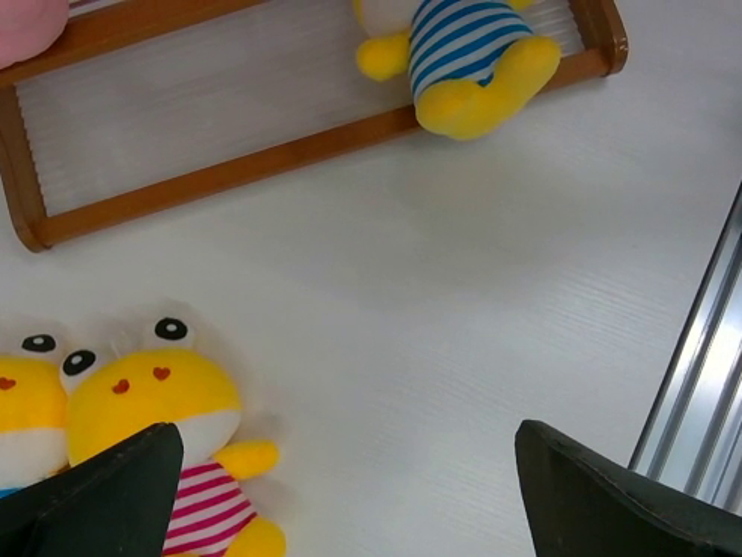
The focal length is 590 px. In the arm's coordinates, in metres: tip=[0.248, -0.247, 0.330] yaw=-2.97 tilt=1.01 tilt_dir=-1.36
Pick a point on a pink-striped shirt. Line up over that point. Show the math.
Pink-striped shirt: pixel (208, 509)
Going straight down, the gripper lands at: (376, 442)
Error right in the image ≈ -0.112 m
Error up in the image ≈ -0.045 m
Image right, in the arm's axes = (cos(yaw), sin(yaw)) = (cos(-2.97), sin(-2.97)) = (-0.985, -0.171)
Image up, in the arm's axes = (-sin(yaw), cos(yaw)) = (0.171, -0.985)
Move = error right × image right + error up × image up = -0.112 × (-0.985, -0.171) + (-0.045) × (0.171, -0.985) = (0.103, 0.063) m
New position = tip + move = (0.248, -0.247) + (0.103, 0.063) = (0.351, -0.184) m
Length of the move = √(0.103² + 0.063²) = 0.121 m
Already lined up (within 0.02 m)? 0.121 ≥ 0.02, so no
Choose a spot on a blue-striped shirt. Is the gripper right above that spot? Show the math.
Blue-striped shirt: pixel (464, 47)
Going straight down, the gripper lands at: (376, 442)
Error right in the image ≈ 0.063 m
Error up in the image ≈ 0.258 m
Image right, in the arm's axes = (cos(yaw), sin(yaw)) = (cos(-2.97), sin(-2.97)) = (-0.985, -0.171)
Image up, in the arm's axes = (-sin(yaw), cos(yaw)) = (0.171, -0.985)
Move = error right × image right + error up × image up = 0.063 × (-0.985, -0.171) + 0.258 × (0.171, -0.985) = (-0.018, -0.265) m
New position = tip + move = (0.248, -0.247) + (-0.018, -0.265) = (0.230, -0.512) m
Length of the move = √((-0.018)² + (-0.265)²) = 0.266 m
Lined up (within 0.02 m)? 0.266 ≥ 0.02, so no
